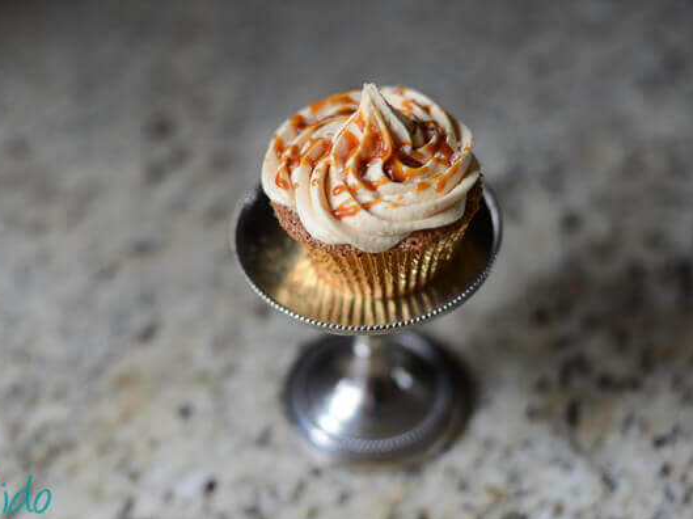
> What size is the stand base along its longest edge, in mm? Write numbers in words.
Seventy-four millimetres.
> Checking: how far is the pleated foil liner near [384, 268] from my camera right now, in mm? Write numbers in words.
Three hundred eighty-three millimetres.
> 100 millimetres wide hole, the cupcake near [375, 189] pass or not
Yes.
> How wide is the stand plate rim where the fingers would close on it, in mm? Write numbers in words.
Ninety millimetres.
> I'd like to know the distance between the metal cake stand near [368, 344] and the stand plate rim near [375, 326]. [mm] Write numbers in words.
Sixty-one millimetres.
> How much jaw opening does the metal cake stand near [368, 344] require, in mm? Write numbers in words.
One hundred seven millimetres.
